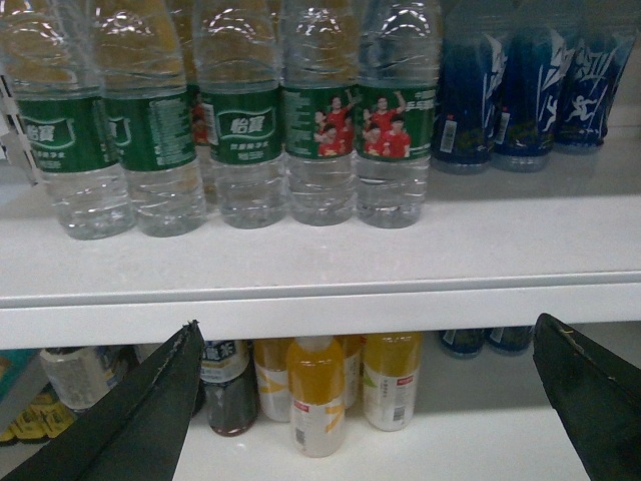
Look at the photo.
Measured from the camera, the white shelf board @ (x=506, y=248) is 32.3 centimetres away.
Measured from the camera, the green label @ (x=65, y=130) is 29.3 centimetres away.
Aligning the TCP with the green label @ (x=65, y=130) requires a shift to the left.
I need to move sideways to line up with the white shelf board @ (x=506, y=248), and the move is 13.5 centimetres to the right.
